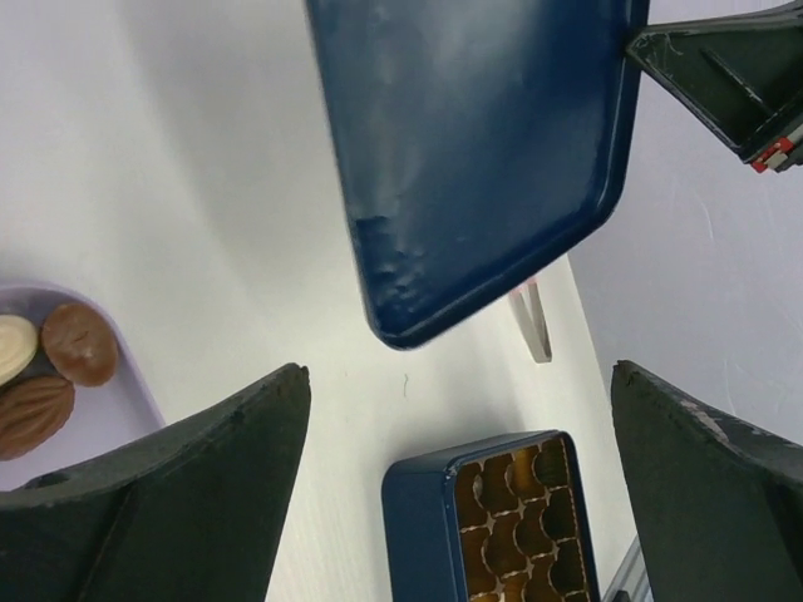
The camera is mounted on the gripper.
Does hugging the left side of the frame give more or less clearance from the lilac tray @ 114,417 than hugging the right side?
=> less
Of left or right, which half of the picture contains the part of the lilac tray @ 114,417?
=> left
